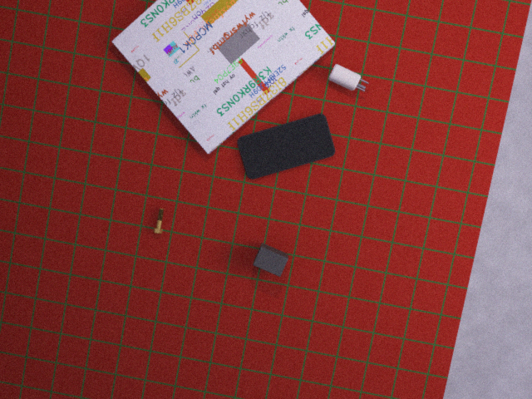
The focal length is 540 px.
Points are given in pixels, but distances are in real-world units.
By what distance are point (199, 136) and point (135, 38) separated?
7.07 inches

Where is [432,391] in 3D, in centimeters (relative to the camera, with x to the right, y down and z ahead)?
(27.3, 31.4, 87.9)

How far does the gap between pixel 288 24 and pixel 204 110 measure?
0.185 metres

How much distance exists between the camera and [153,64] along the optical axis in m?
0.830

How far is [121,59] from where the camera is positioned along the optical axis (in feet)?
2.793

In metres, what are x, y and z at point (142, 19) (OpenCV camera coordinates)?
(-0.190, -0.277, 0.825)

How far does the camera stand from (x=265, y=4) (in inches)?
32.25

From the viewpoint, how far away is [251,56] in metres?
0.826

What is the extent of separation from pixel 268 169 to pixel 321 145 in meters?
0.092

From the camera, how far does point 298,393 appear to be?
34.82 inches

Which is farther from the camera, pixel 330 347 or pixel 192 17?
pixel 330 347

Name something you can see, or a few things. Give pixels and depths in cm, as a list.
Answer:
- block (271, 259): 82.7 cm
- charger (346, 78): 81.5 cm

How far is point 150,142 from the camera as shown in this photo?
0.860 m

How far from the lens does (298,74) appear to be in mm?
826

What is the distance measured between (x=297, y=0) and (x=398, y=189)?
33.4 cm

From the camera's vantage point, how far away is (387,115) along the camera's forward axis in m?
0.847
